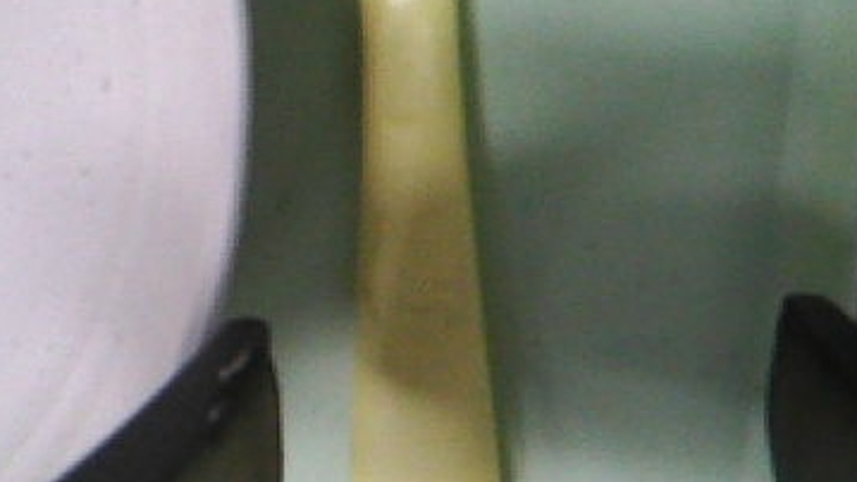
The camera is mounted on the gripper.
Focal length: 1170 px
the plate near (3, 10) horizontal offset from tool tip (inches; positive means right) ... -3
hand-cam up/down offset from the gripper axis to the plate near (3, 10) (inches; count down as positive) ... -1
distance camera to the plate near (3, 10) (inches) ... 6
